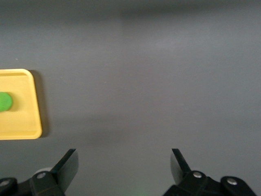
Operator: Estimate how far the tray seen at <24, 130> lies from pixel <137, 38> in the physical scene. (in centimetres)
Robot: about 55.5 cm
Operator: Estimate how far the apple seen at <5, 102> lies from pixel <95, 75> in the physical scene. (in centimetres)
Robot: about 33.9 cm
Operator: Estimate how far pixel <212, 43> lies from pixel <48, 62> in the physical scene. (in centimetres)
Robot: about 57.6 cm
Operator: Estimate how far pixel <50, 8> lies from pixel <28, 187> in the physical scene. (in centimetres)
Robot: about 59.4 cm
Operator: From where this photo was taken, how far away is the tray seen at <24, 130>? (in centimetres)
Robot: about 61.2 cm
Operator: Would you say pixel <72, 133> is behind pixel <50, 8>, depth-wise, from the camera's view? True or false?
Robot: true
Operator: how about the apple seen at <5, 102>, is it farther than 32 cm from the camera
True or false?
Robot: true
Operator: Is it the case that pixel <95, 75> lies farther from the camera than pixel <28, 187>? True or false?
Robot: true
